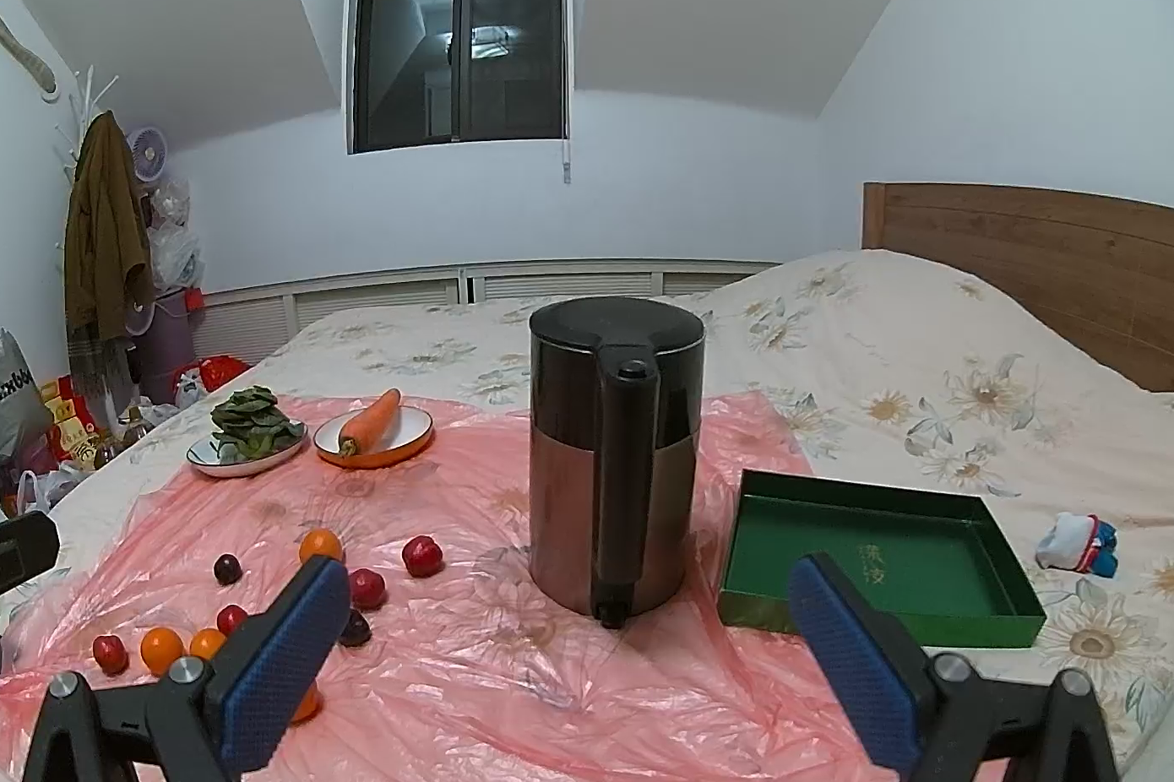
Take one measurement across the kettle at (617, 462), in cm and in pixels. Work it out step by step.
True size ≈ 12.5 cm
Endpoints: (529, 462), (695, 462)
Size in pixels = 695 − 529 = 166 px
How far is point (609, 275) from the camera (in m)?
2.14
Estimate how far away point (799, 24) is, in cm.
143.9
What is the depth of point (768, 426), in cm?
69.5
